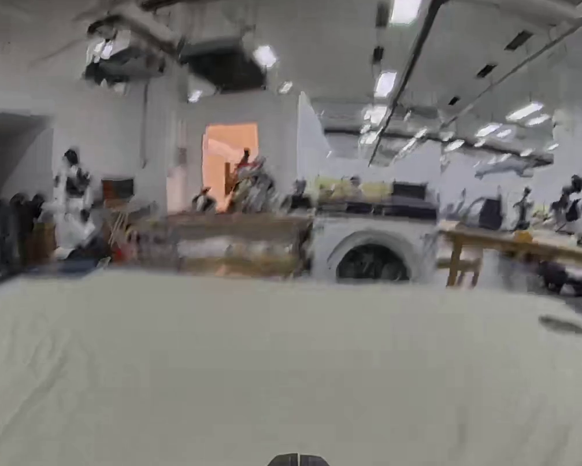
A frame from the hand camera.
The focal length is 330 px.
**Question:** What depth would a depth sensor at the camera report for the point at (x=351, y=139)? No need to be exact. Tell me briefly.
**Answer:** Maybe 822 cm.

**Question:** Please compute the straight-line distance between the point at (x=281, y=424) and the point at (x=574, y=199). No need to be exact. Tell me briefly.
**Answer:** Straight line: 458 cm.

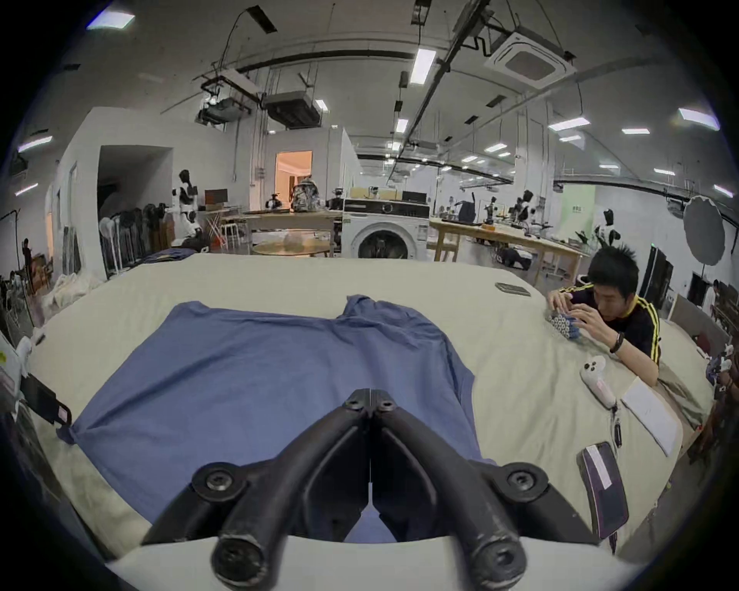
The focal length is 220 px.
**Question:** What depth would a depth sensor at the camera report for the point at (x=216, y=214)? No need to be exact. Tell me briefly.
**Answer:** Maybe 375 cm.

**Question:** Please compute the straight-line distance between the point at (x=494, y=148) and the point at (x=216, y=214). No need to be exact. Tell me briefly.
**Answer:** Straight line: 847 cm.

